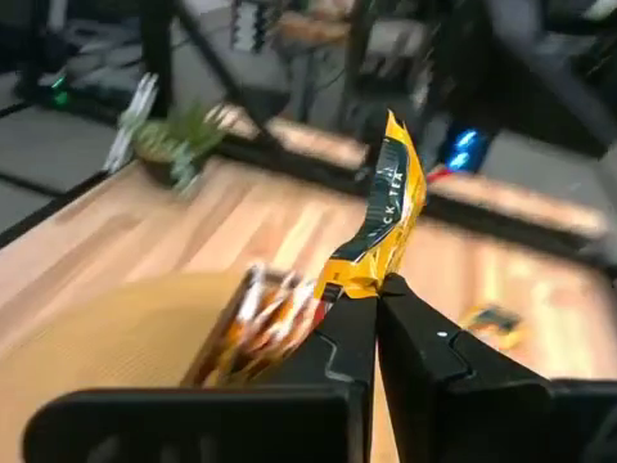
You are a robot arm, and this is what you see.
(1) For this photo, is point (8, 131) or point (433, 373) closer to the camera?
Solution: Should be point (433, 373).
(2) For this photo, is point (397, 282) or point (536, 368) closer to the camera?
Solution: Should be point (397, 282).
(3) For this photo, is point (198, 178) or point (456, 102) closer to the camera?
Solution: Should be point (456, 102).
(4) How far back from the lens is point (28, 148)?
Solution: Depth: 2124 mm.
(5) How far do you reckon point (536, 368) is from point (397, 282)?
Solution: They're about 441 mm apart.
(6) how far apart point (8, 131) and point (198, 178)
Solution: I get 2099 mm.
